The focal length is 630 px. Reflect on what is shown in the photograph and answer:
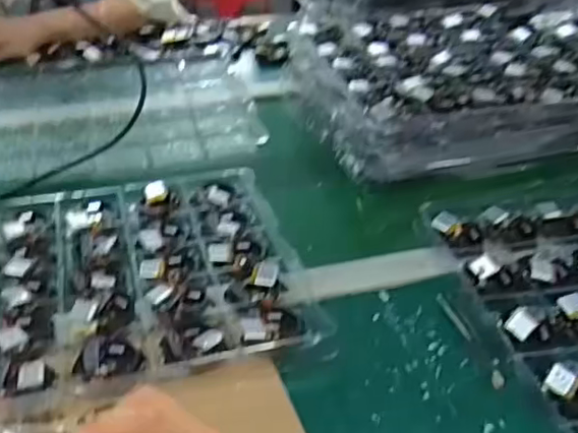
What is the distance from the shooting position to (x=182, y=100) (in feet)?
2.989

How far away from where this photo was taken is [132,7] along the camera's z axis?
1126mm

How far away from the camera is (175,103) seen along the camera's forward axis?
903mm

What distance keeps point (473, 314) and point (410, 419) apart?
13.3cm

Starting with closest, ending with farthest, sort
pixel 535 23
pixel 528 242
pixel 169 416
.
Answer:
pixel 169 416 < pixel 528 242 < pixel 535 23

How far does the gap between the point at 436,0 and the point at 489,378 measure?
0.697 metres

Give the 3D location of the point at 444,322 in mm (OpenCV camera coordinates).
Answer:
(139, 97, 569)

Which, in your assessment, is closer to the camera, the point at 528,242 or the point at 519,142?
the point at 528,242

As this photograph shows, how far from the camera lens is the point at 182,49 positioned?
1079mm

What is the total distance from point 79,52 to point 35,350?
0.689 m

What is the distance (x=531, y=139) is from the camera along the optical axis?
31.57 inches

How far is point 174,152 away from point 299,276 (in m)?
0.308

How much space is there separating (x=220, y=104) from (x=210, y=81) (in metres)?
0.096

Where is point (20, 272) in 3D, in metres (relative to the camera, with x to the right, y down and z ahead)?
(-0.261, 0.055, 0.601)

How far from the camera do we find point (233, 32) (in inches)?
45.45

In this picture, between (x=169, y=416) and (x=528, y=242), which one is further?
(x=528, y=242)

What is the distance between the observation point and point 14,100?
0.923 m

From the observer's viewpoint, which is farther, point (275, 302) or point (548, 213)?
point (548, 213)

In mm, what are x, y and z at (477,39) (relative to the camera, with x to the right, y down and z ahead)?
(259, -240, 923)

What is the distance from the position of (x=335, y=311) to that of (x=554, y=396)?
19.1 cm

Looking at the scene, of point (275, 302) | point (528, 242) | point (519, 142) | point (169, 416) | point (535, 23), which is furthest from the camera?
point (535, 23)

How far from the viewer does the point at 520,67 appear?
84.5 cm

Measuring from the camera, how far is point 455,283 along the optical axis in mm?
602
